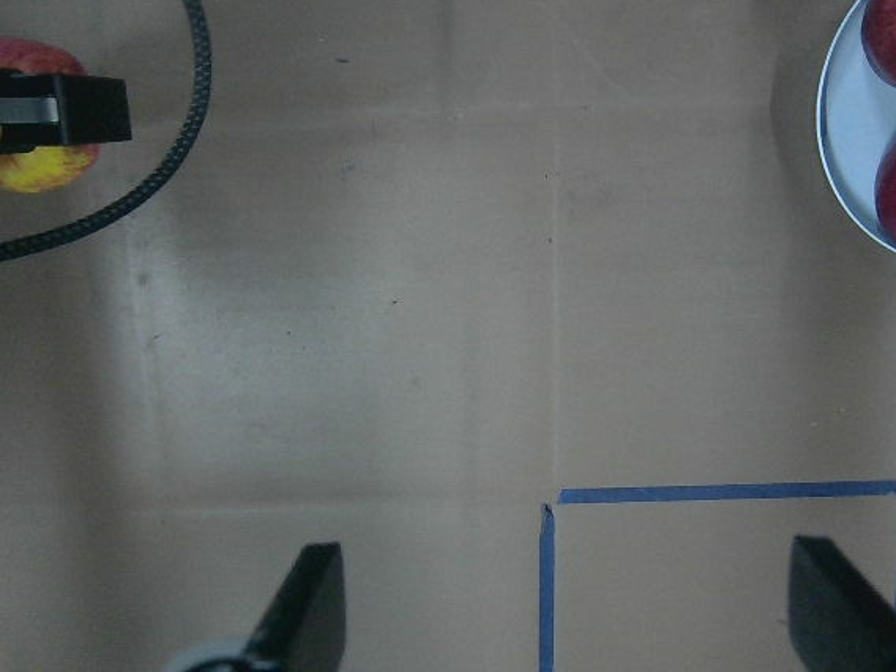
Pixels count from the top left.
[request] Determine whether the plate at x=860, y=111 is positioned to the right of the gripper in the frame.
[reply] yes
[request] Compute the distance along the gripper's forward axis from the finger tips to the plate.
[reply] 27.0 centimeters
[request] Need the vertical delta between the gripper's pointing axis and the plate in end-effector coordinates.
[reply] 13.8 centimeters up
